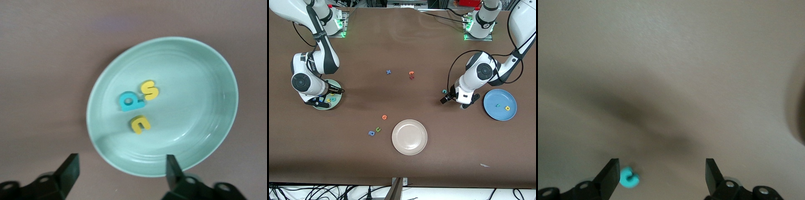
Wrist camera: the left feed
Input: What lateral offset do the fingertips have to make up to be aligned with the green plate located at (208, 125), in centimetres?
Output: 12.3cm right or so.
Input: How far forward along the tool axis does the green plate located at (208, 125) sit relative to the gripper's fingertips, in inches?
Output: I'd say 3.1in.
